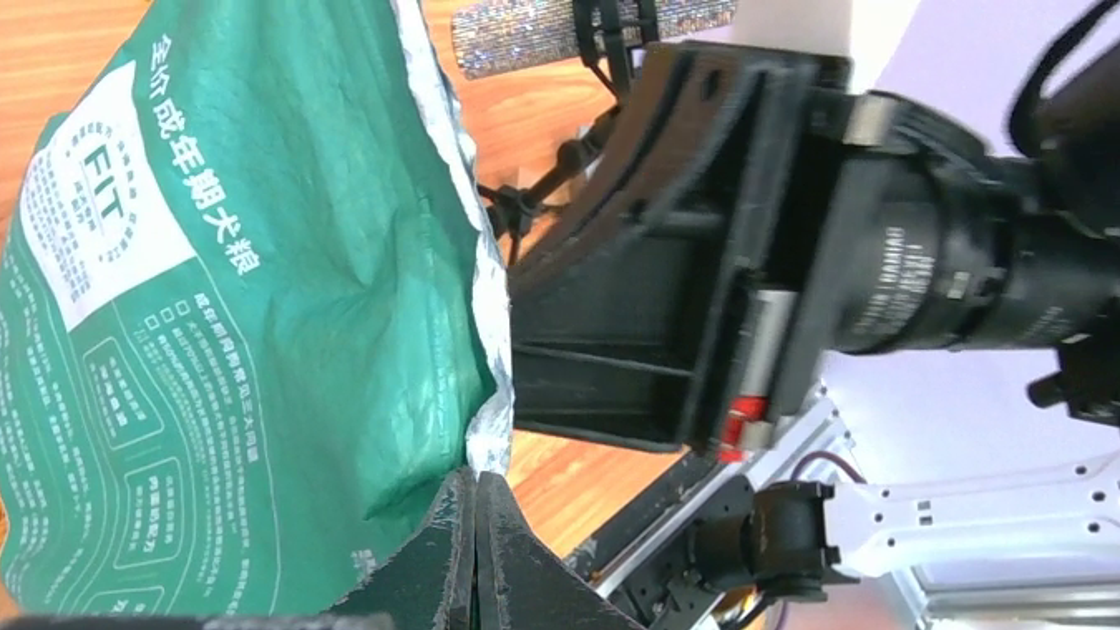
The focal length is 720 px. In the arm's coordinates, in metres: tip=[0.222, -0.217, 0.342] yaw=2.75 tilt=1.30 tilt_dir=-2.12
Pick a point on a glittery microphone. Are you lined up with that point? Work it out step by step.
Glittery microphone: at (511, 33)
Going straight down, the gripper lands at: (188, 607)
Offset right in the picture ≈ 0.087 m
Offset up in the picture ≈ 0.293 m
Picture right, in the arm's axes = (cos(yaw), sin(yaw)) = (cos(2.75), sin(2.75)) = (-0.924, 0.382)
Picture up, in the arm's axes = (-sin(yaw), cos(yaw)) = (-0.382, -0.924)
Move = offset right × picture right + offset up × picture up = 0.087 × (-0.924, 0.382) + 0.293 × (-0.382, -0.924) = (-0.192, -0.237) m
New position = tip + move = (0.222, -0.217) + (-0.192, -0.237) = (0.030, -0.454) m
Distance to move = √((-0.192)² + (-0.237)²) = 0.305 m
Lined up (within 0.02 m)? 0.305 ≥ 0.02, so no
